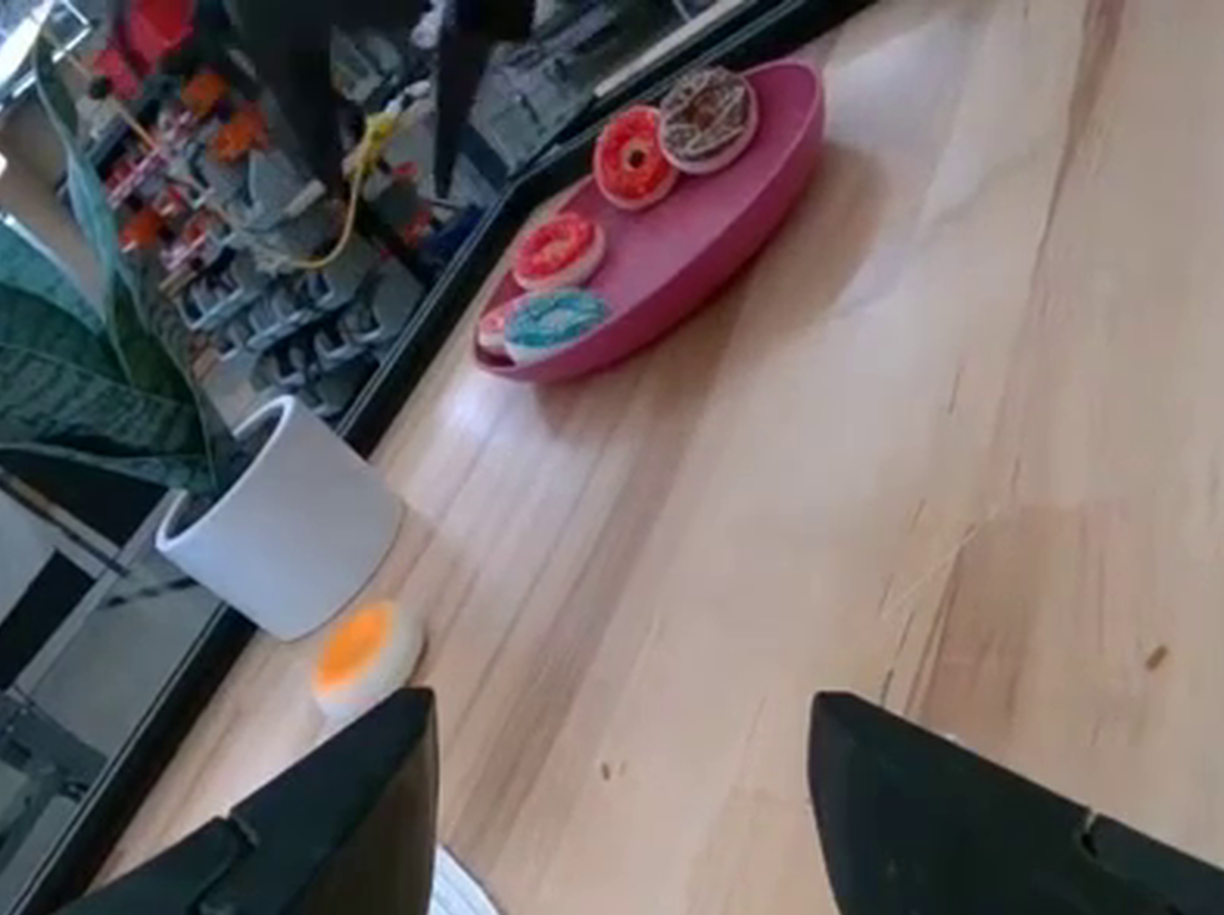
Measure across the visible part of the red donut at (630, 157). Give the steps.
Real size ≈ 5.0 cm
Opposite edges: (617, 117), (645, 206)
Apparent size = √((645 − 617)² + (206 − 117)²) = 93 px
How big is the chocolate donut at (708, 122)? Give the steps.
Real size ≈ 5.0 cm
Opposite edges: (708, 70), (708, 172)
Apparent size = 172 − 70 = 102 px
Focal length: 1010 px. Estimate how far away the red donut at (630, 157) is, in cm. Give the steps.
Depth = focal length × real size / apparent size = 1010 × 5.0 / 93 = 54.3 cm
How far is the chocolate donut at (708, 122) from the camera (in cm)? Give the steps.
Depth = focal length × real size / apparent size = 1010 × 5.0 / 102 = 49.5 cm
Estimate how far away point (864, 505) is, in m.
0.266
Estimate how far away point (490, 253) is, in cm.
66.6
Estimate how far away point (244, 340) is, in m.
3.252
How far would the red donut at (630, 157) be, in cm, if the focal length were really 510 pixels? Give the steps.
Depth = focal length × real size / apparent size = 510 × 5.0 / 93 = 27.4 cm
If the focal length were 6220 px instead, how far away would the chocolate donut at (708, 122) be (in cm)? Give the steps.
Depth = focal length × real size / apparent size = 6220 × 5.0 / 102 = 304.9 cm
